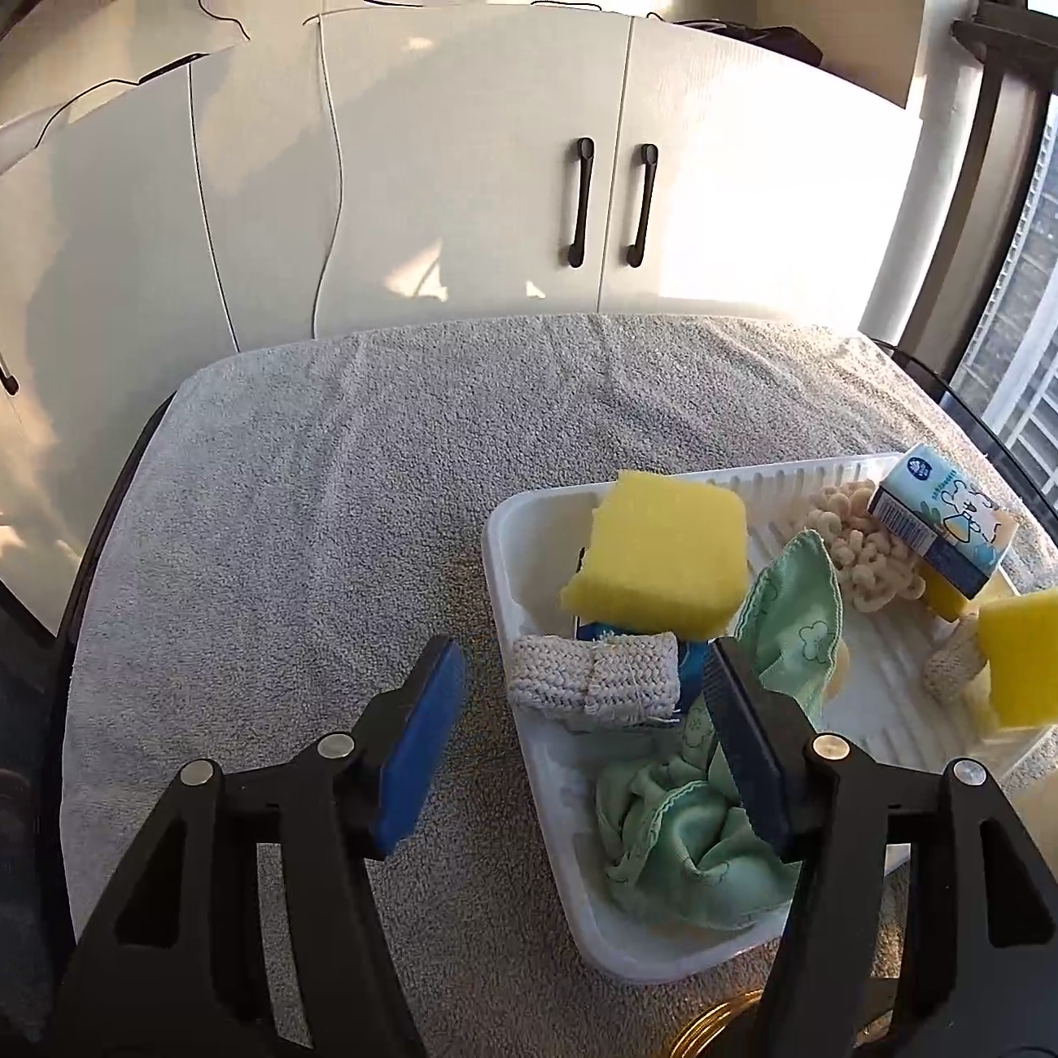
**Estimate the real-world distance between the grey towel at (325, 505) and the green cloth at (691, 815). Tell me briefly.**
Somewhere around 0.224m.

**Please tell me how long the knitted white cloth at (593, 676) is. Answer in a sentence.**
My estimate is 0.054m.

**In this image, which is closer: the knitted white cloth at (593, 676) or the big yellow sponge? Answer in a sentence.**
That's the knitted white cloth.

**Estimate the distance from the camera to the grey towel. Tell me briefly.**
Close to 0.242m.

**Which one is farther, camera-wise: the blue tissue pack or the green cloth at (691, 815)? Answer in a sentence.**
It's the blue tissue pack.

